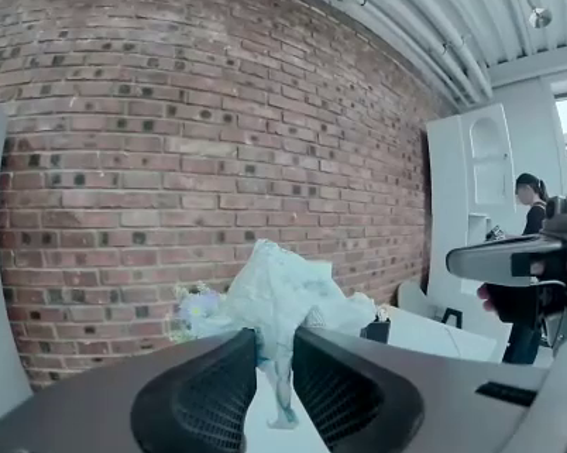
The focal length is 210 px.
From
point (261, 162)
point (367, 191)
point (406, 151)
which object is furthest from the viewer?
point (406, 151)

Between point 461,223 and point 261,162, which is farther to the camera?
point 461,223

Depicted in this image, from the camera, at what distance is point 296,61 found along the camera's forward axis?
830 millimetres

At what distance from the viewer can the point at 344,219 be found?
98.9 centimetres

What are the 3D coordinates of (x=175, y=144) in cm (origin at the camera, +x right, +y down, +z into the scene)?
(-33.9, -26.3, 60.6)

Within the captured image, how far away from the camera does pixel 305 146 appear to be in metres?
0.86

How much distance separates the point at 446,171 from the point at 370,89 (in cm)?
74.8

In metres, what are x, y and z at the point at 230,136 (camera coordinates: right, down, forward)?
(-0.181, -0.317, 0.698)

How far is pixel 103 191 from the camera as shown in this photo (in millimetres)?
503

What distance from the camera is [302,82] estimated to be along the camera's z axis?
846 millimetres

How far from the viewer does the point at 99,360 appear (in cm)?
48.2

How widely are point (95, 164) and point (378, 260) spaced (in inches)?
52.04

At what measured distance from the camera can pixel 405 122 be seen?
1293 mm

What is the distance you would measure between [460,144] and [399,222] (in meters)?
0.69

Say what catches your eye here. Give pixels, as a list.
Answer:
- paper wad (287, 287)

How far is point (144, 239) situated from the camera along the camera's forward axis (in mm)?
571

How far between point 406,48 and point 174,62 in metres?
1.72

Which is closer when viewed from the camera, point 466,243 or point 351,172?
point 351,172
